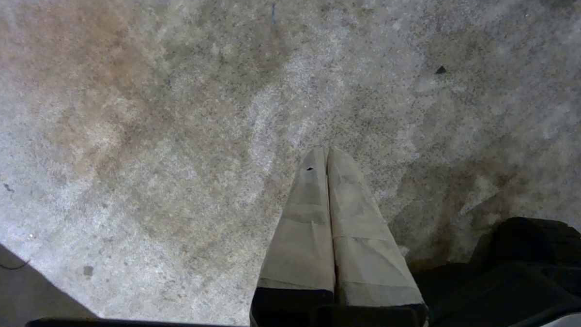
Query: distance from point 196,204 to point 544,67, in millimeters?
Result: 555 millimetres
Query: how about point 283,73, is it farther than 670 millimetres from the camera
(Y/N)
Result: N
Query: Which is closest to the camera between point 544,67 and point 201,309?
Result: point 544,67
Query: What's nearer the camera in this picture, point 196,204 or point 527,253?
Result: point 527,253
